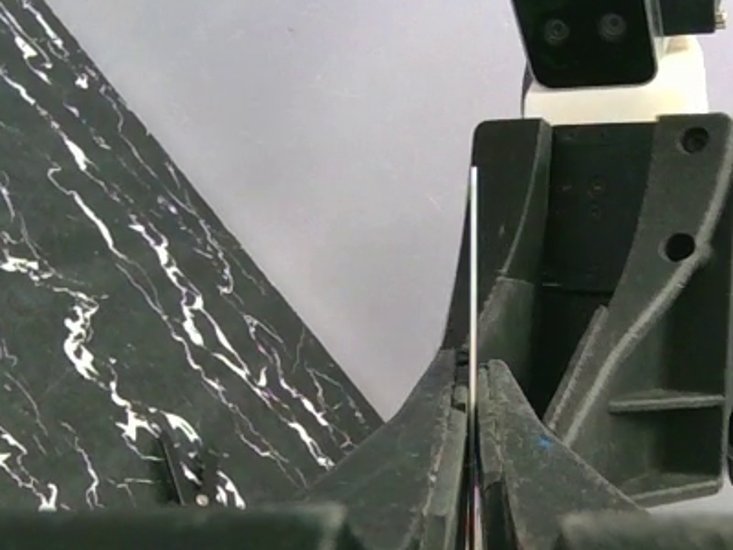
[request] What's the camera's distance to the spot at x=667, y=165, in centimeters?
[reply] ~19.8 centimeters
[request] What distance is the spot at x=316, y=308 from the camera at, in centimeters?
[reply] ~73.4 centimeters
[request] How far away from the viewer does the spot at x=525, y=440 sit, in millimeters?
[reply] ~98 millimeters
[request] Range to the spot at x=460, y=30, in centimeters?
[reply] ~65.3 centimeters
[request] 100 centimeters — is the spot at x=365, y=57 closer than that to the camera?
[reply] Yes
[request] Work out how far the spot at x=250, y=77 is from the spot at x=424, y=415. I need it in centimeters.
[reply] ~65.0 centimeters
